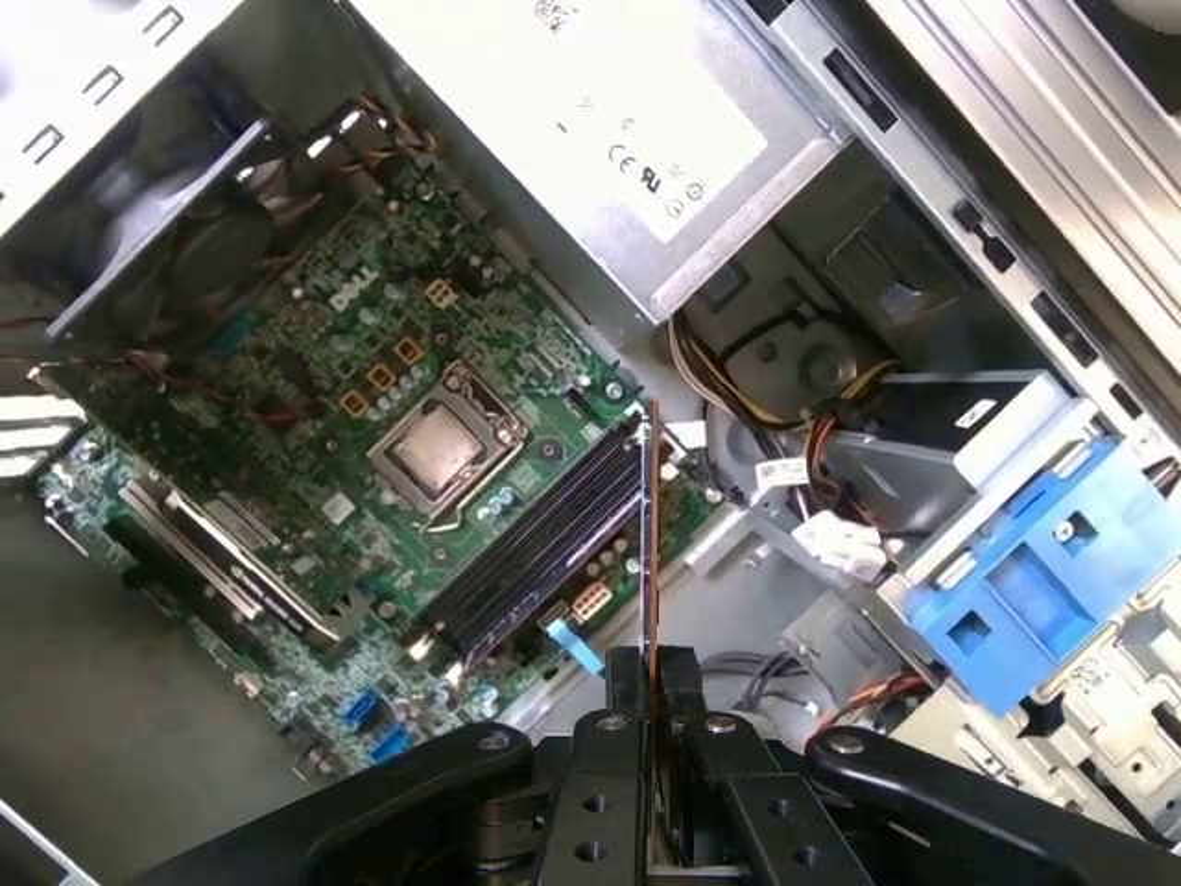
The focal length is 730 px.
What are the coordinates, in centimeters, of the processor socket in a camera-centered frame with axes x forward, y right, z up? (35.4, -6.3, 0.8)
